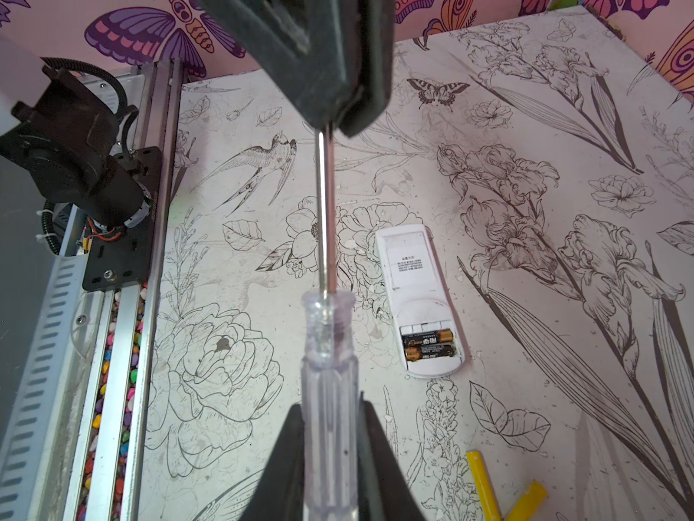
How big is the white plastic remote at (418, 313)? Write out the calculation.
Actual size ≈ 14.6 cm
Opposite edges: (391, 227), (438, 376)
Apparent size = √((438 - 391)² + (376 - 227)²) = 156 px
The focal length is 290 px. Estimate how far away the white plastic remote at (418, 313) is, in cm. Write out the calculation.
Depth = focal length × actual size / apparent size = 290 × 14.6 / 156 = 27.1 cm
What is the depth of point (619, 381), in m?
0.254
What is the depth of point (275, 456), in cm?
6.7
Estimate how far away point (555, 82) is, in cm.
42.7
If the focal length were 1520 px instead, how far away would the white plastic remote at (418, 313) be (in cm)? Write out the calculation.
Depth = focal length × actual size / apparent size = 1520 × 14.6 / 156 = 142.3 cm
